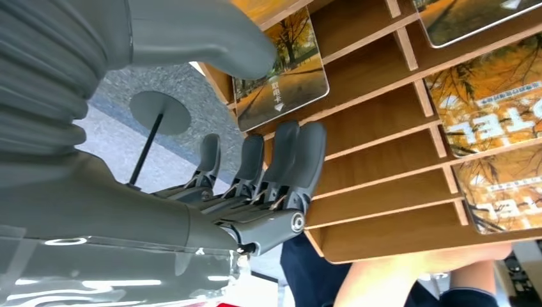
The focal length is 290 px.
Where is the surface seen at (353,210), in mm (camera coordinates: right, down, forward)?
(59, 42, 207)

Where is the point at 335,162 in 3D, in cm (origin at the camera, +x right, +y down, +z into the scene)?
(4.7, 0.7, 20.7)

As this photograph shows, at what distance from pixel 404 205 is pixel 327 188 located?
0.052m

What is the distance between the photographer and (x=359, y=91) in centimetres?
15.7

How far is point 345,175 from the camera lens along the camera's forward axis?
0.197 metres

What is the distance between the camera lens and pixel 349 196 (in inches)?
8.45

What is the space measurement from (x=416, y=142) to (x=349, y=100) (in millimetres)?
57

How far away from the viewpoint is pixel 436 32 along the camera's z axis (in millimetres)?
119

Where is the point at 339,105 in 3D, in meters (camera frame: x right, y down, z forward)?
(0.038, -0.027, 0.161)

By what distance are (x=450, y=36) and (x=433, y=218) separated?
0.449 feet

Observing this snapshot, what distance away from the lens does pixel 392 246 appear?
213 millimetres

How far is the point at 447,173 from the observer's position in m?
0.168

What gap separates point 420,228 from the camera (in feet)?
0.682

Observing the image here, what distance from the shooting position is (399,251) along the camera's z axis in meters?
0.209

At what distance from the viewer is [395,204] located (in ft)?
0.638

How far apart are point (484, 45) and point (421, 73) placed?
0.088 ft
